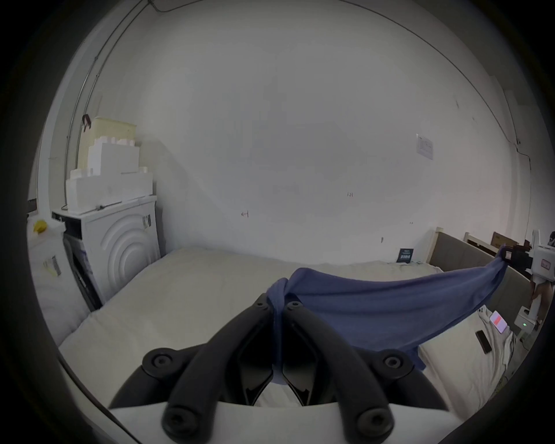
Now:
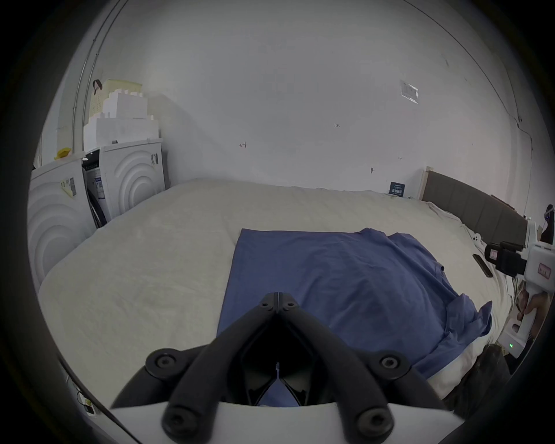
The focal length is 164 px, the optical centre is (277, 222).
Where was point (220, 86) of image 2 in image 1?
[221, 141]
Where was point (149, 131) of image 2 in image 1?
[140, 187]
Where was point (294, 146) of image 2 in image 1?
[301, 218]
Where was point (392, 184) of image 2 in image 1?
[401, 250]
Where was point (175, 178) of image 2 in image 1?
[171, 241]
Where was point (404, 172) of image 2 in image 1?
[414, 235]
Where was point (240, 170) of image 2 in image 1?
[241, 242]
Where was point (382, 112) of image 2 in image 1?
[397, 175]
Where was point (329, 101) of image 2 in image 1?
[343, 166]
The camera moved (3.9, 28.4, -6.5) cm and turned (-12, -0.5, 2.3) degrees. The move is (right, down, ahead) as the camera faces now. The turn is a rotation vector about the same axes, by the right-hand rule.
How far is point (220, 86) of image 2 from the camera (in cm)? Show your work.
Same point in image 1: (221, 141)
Lens distortion: too large to triangulate
Depth ~ 83.1 cm
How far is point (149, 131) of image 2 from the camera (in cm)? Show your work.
Same point in image 1: (140, 187)
Lens distortion: too large to triangulate
Depth ~ 76.8 cm
